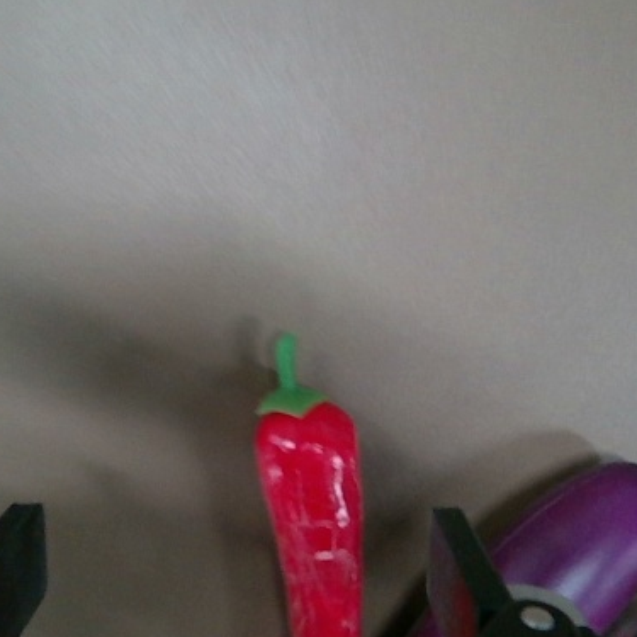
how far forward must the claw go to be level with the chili 23 mm.
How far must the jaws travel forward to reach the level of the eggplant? 29 mm.
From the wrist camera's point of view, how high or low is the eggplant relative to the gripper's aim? Down by 22 mm.
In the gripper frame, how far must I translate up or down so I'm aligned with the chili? Down by 14 mm.
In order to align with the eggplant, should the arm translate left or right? Right.
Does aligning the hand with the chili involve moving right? Yep.
